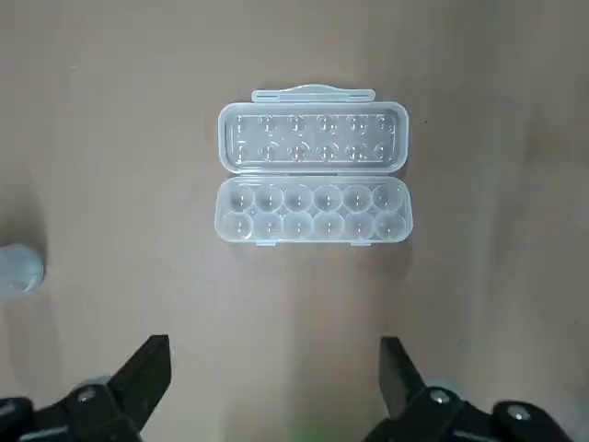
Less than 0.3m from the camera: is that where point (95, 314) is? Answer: No
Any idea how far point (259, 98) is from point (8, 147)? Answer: 0.438m
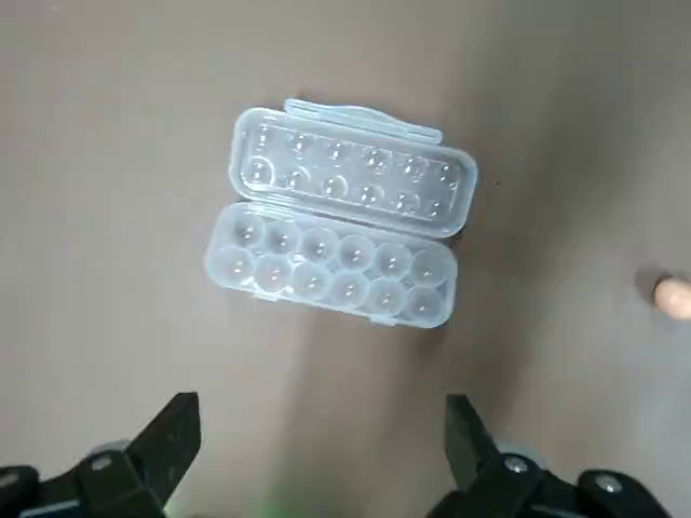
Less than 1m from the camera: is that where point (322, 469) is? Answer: Yes
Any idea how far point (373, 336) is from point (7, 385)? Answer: 0.546m
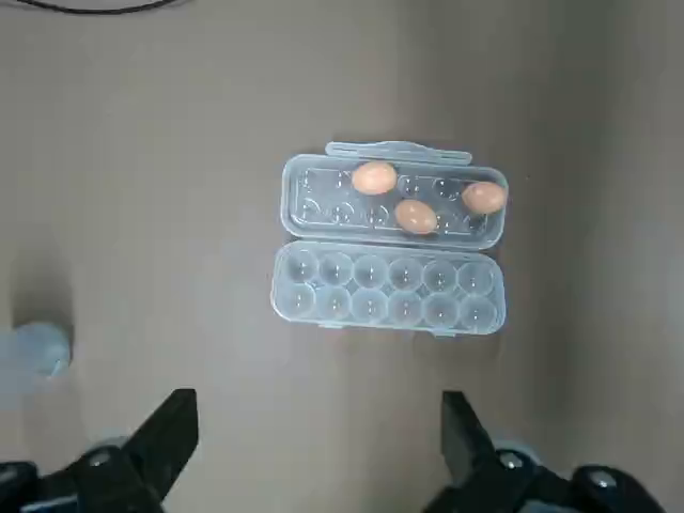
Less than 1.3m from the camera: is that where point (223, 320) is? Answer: Yes
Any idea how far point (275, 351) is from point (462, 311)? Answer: 0.271m
